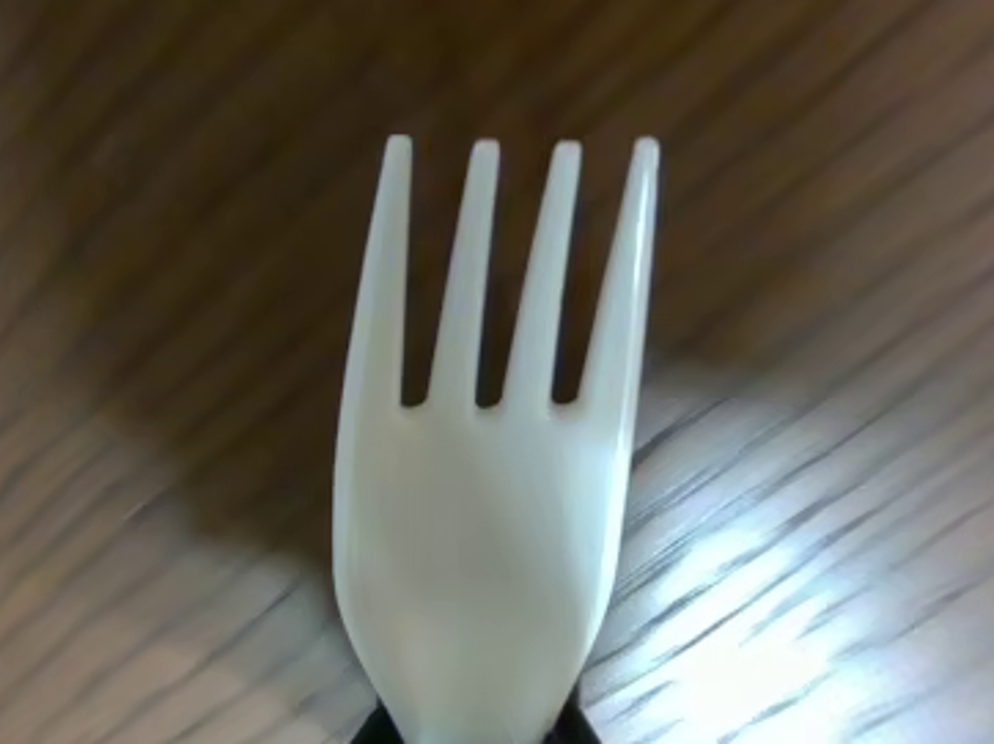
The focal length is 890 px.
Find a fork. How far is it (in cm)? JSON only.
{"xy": [479, 490], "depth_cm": 7.7}
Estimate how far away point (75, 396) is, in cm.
8.0
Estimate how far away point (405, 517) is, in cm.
7.8
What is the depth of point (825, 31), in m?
0.062
